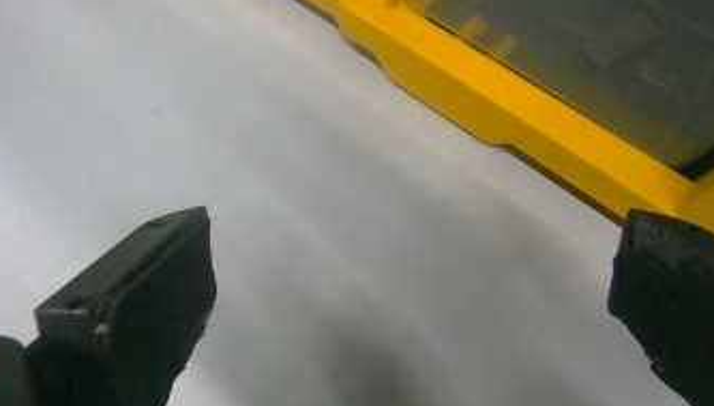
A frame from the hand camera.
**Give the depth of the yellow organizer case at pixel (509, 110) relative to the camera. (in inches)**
6.1 in

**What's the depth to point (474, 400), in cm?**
13.7 cm

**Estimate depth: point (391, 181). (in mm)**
170 mm

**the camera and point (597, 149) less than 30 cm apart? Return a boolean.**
True

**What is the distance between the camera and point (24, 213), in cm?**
16.0 cm

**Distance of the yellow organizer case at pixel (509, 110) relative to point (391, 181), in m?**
0.047 m

